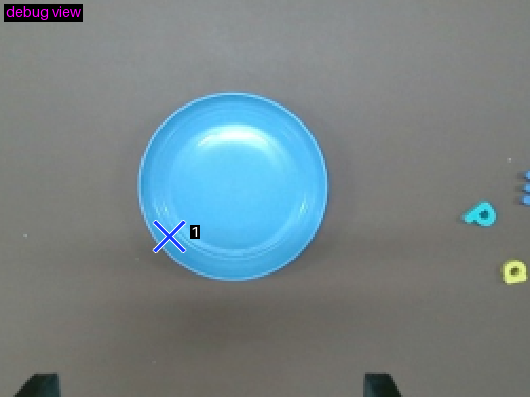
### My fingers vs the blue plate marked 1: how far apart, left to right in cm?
Something like 7.2 cm to the left.

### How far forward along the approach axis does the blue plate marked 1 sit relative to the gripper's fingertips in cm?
About 38.7 cm, forward only.

